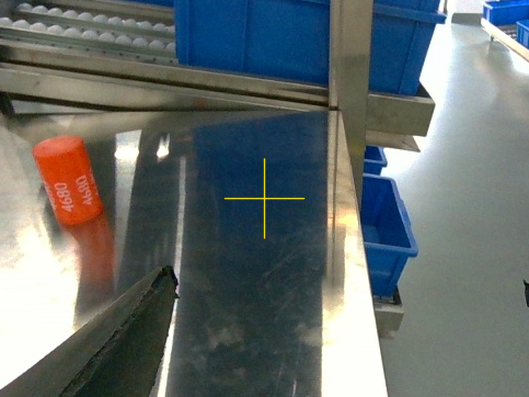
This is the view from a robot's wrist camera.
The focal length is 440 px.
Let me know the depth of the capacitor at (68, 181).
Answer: 43.9 cm
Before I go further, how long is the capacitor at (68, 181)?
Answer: 9.3 cm
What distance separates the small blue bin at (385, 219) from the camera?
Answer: 133.5 cm
